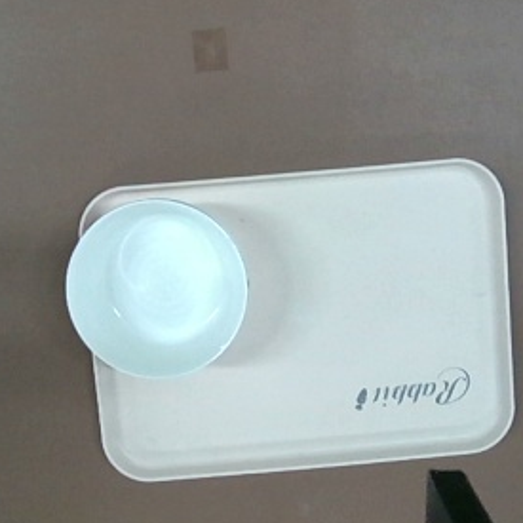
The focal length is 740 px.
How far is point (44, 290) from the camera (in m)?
0.544
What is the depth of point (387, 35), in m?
0.529
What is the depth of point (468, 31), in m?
0.529
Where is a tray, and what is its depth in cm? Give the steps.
Pixel: (369, 356)
Endpoints: (288, 173), (312, 467)
Size in the image = sqrt((312 - 288)^2 + (467 - 173)^2) = 295 px
Physical size: about 22.2 cm
Distance = focal length * physical size / size in the image = 740 * 22.2 / 295 = 55.7 cm
